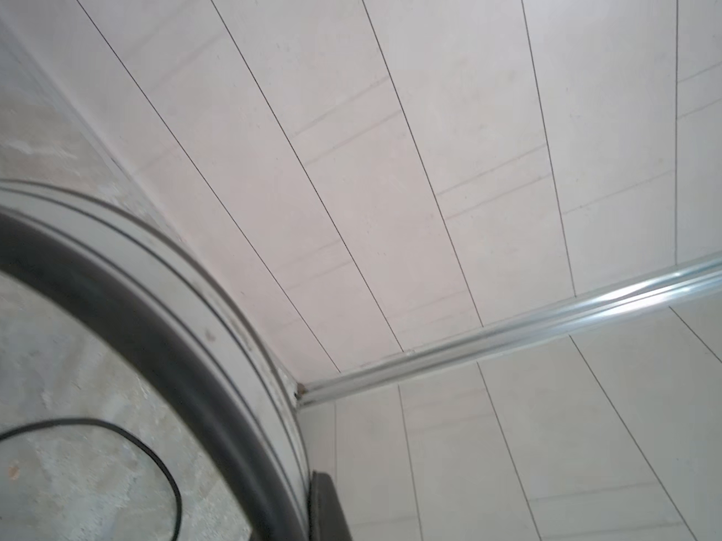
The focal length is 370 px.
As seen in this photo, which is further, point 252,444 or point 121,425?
point 121,425

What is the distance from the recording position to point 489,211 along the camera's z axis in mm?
527

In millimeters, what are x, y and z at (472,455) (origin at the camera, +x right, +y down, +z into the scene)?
(146, 239, 535)

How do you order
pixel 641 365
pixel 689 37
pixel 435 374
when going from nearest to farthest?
pixel 689 37
pixel 641 365
pixel 435 374

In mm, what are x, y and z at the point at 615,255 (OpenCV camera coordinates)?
(336, -17, 574)

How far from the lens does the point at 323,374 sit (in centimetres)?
69.3

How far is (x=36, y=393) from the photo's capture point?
248 millimetres

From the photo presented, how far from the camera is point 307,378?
70.0 centimetres

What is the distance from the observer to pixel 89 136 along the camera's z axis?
15.62 inches

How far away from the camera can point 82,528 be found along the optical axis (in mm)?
247

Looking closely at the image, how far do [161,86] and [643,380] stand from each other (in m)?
0.68

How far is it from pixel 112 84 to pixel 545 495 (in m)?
0.68

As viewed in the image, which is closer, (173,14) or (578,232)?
(173,14)

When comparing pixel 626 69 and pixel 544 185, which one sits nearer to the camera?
pixel 626 69

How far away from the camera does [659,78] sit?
449 millimetres

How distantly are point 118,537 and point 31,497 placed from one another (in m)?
0.08

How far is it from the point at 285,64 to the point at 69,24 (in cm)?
23.3

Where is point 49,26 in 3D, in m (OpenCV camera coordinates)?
(-0.334, -0.247, 0.359)

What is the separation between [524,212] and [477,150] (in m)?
0.11

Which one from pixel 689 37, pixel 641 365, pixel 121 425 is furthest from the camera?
pixel 641 365

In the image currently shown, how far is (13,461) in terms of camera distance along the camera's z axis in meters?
0.22

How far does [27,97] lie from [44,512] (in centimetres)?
35.9

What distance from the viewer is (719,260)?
1.879ft
